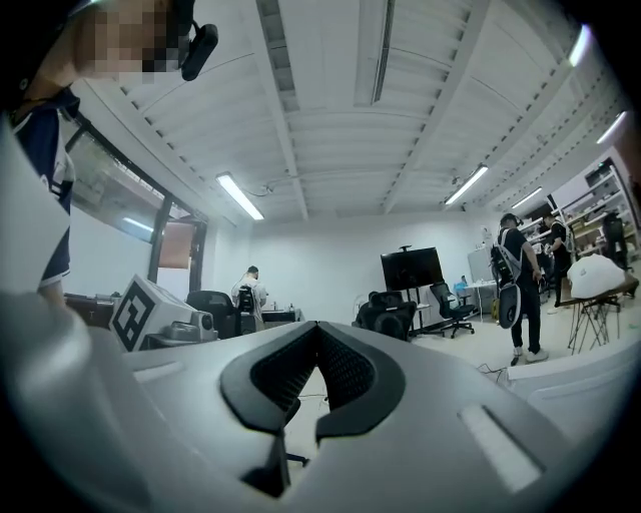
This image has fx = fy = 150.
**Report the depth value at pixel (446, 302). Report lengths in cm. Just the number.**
216

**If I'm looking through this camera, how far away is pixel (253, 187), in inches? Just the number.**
93

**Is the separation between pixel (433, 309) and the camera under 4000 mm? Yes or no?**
Yes

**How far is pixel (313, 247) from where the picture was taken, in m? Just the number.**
3.15

